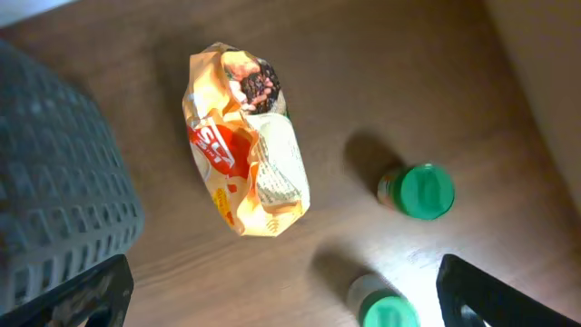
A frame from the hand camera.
After a quarter turn clockwise of the image, which of the packet seen at (241, 133) or the green-lidded jar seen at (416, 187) lies closer to the right edge?
A) the green-lidded jar
B) the packet
B)
If the packet seen at (241, 133) were pulled directly toward the green-lidded jar, would it move to the left or right in the image?
A) left
B) right
B)
Which of the packet seen at (241, 133) or the green-lidded jar would come nearer the other if slid leftward in the camera's view?
A) the packet
B) the green-lidded jar
B)
If rows were numbered upward starting from the bottom edge, which of the packet seen at (241, 133) or the green-lidded jar would be in a lower-numbered row?
A) the green-lidded jar
B) the packet
A)
